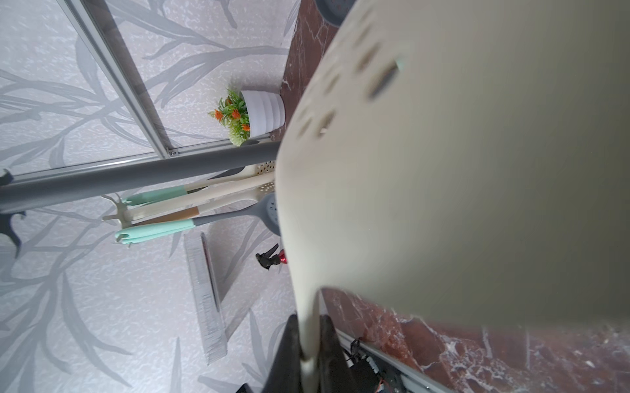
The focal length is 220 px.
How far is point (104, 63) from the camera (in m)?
0.432
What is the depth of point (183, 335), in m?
0.706
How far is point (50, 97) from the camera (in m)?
0.494
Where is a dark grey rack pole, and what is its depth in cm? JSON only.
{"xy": [73, 186], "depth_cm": 17.0}
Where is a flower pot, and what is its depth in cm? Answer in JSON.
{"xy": [265, 105], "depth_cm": 63.8}
